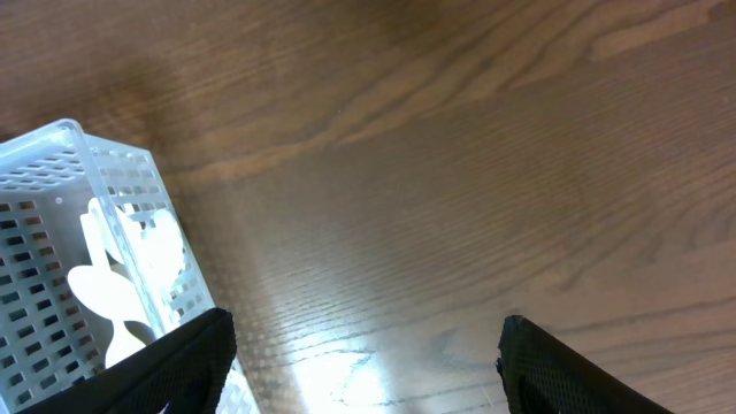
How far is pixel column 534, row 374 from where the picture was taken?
8.3cm

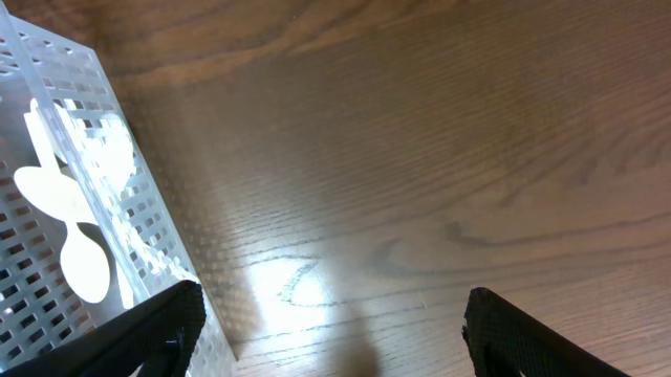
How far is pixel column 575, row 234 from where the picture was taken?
31.9cm

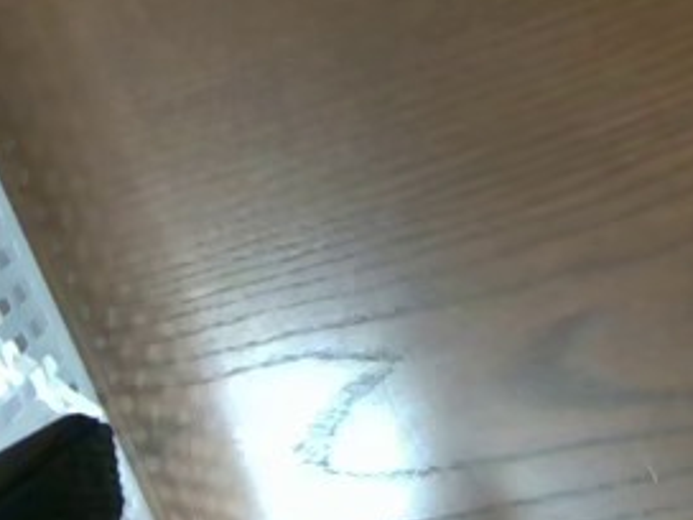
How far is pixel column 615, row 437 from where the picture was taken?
32.6cm

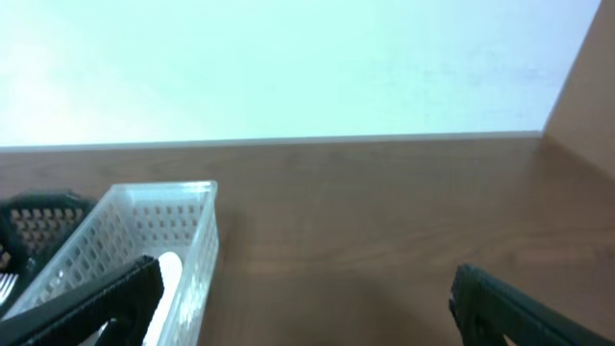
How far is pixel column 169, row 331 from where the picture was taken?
21.7cm

